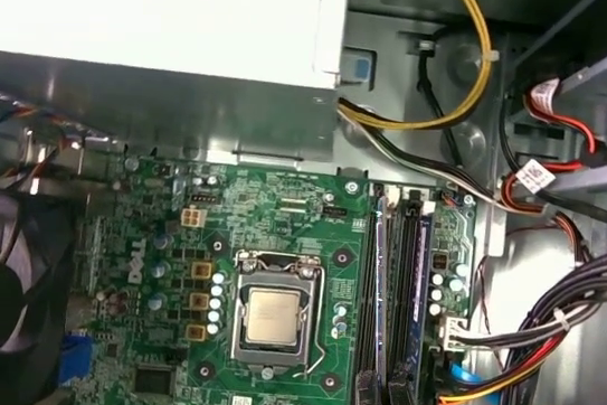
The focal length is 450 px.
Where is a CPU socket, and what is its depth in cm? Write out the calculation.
Pixel: (280, 286)
Edge pixels: (274, 371), (281, 253)
Size in the image = √((281 − 274)² + (371 − 253)²) = 118 px
True size ≈ 7.1 cm
Distance from the camera = focal length × true size / size in the image = 450 × 7.1 / 118 = 27.1 cm
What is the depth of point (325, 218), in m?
0.27
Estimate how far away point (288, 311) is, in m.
0.26
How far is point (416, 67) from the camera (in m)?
0.29
